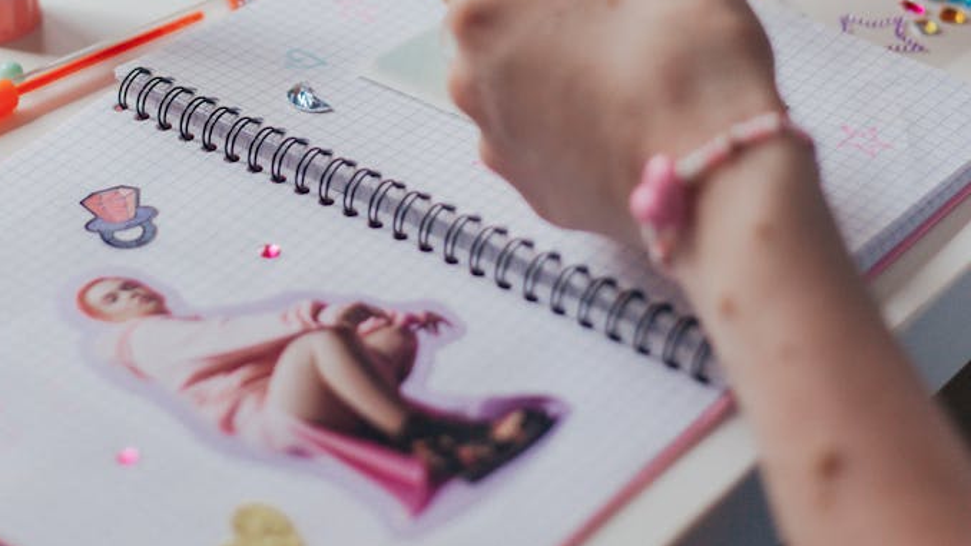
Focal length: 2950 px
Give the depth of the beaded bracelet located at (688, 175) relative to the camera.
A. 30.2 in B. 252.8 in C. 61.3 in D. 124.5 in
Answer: A.
